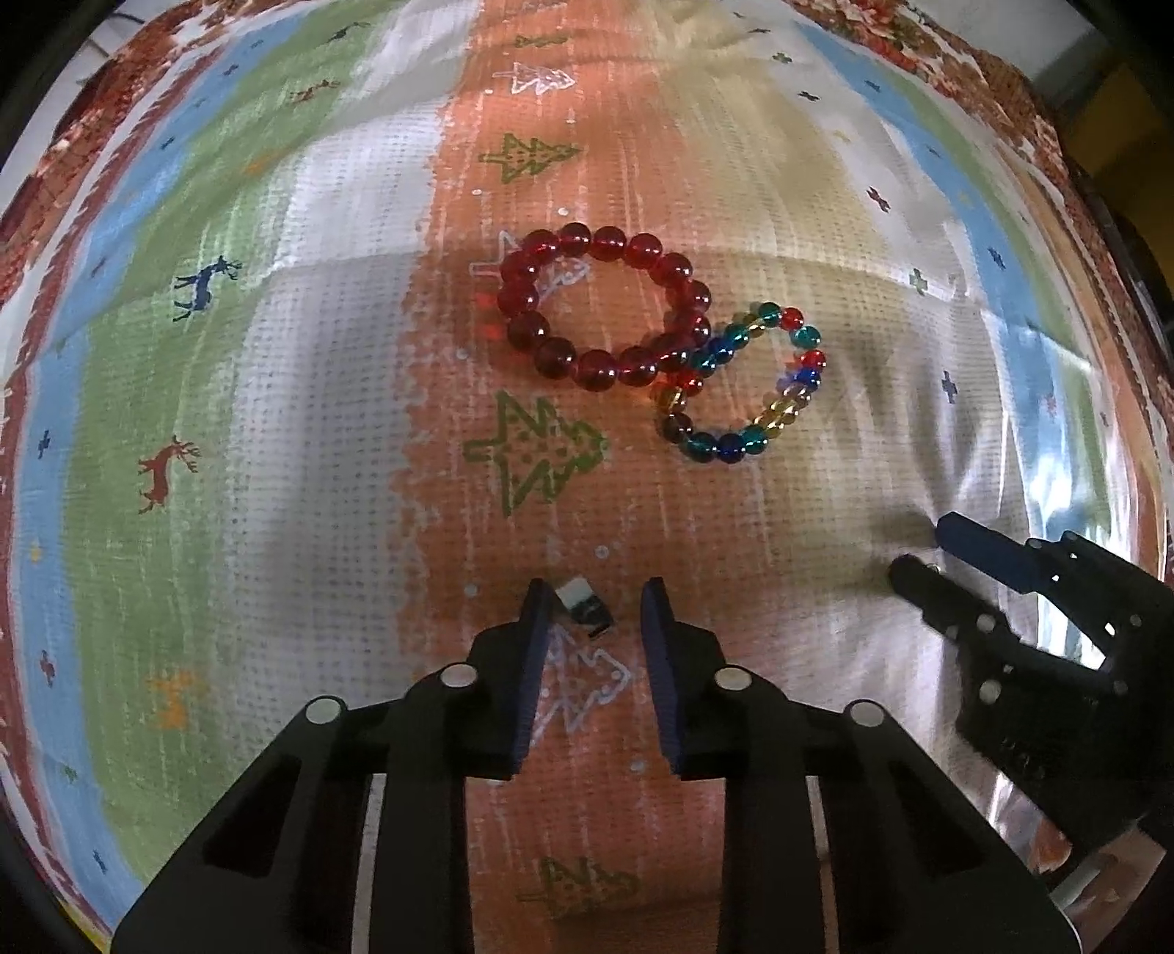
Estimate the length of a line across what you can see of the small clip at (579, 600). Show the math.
Actual size ~ 1.8 cm
Opposite edges: (566, 582), (603, 632)
Size in the image = sqrt((603 - 566)**2 + (632 - 582)**2) = 62 px
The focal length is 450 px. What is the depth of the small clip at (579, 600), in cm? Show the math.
Depth = focal length * actual size / size in the image = 450 * 1.8 / 62 = 13.1 cm
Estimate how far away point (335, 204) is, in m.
0.137
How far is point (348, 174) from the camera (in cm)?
14.0
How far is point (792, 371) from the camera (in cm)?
15.1
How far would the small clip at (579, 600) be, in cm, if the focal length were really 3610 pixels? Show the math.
Depth = focal length * actual size / size in the image = 3610 * 1.8 / 62 = 104.8 cm
